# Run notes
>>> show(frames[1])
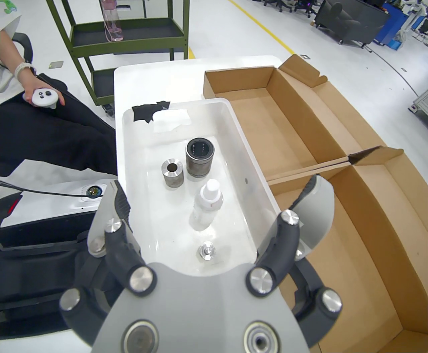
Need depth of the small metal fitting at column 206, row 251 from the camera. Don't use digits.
Eleven inches
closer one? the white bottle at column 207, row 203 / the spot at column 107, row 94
The white bottle at column 207, row 203
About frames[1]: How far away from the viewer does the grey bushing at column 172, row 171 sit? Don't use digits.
Twelve inches
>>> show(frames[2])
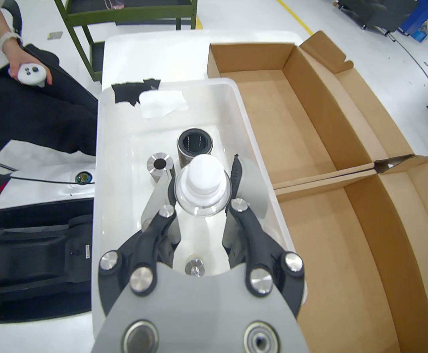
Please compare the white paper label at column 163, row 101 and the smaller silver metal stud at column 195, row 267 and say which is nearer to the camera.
The smaller silver metal stud
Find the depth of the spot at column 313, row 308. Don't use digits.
Nine inches
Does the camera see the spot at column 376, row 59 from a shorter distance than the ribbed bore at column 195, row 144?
No
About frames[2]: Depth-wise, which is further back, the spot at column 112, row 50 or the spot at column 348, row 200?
The spot at column 112, row 50
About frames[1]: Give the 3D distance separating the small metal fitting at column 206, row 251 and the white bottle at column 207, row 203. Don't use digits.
Five inches
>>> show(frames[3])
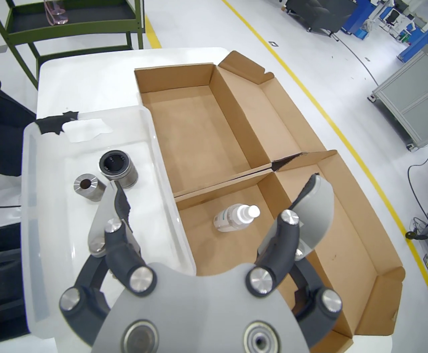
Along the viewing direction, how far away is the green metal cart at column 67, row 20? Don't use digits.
Twenty-nine inches
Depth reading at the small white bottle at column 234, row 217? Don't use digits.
Nine inches
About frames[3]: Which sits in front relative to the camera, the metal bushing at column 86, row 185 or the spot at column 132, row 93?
The metal bushing at column 86, row 185
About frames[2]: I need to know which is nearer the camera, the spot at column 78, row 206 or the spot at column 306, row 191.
The spot at column 306, row 191
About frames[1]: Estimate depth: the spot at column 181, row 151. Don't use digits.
Fourteen inches
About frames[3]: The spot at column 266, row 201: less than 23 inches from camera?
Yes
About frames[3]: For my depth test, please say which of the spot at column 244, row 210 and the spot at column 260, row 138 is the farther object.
The spot at column 260, row 138
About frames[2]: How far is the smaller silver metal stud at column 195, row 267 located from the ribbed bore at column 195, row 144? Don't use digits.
Seven inches
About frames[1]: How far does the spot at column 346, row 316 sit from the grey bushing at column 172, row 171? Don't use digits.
Fifteen inches
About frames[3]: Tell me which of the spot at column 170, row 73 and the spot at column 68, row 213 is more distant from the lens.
The spot at column 170, row 73
